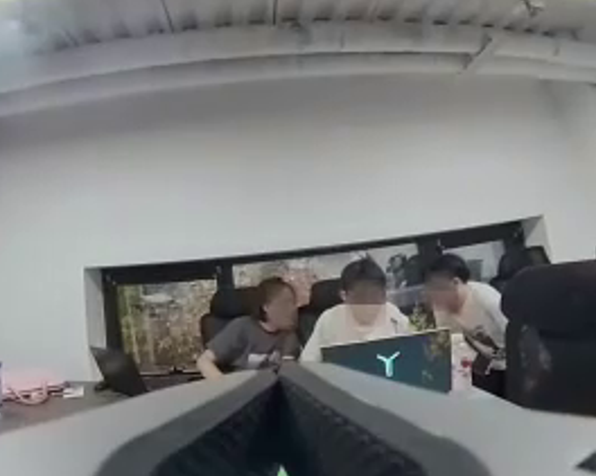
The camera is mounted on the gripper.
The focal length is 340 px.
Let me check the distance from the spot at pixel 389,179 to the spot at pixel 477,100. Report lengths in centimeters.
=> Straight line: 111.1 cm.
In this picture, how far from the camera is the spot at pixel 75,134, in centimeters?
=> That's 207.7 cm.
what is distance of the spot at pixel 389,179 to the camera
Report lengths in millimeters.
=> Roughly 2386 mm from the viewpoint.
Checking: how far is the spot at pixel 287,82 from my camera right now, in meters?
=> It's roughly 2.345 m from the lens.
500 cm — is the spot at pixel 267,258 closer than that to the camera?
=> Yes.
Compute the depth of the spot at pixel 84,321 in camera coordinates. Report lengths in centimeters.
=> Approximately 194.2 cm.
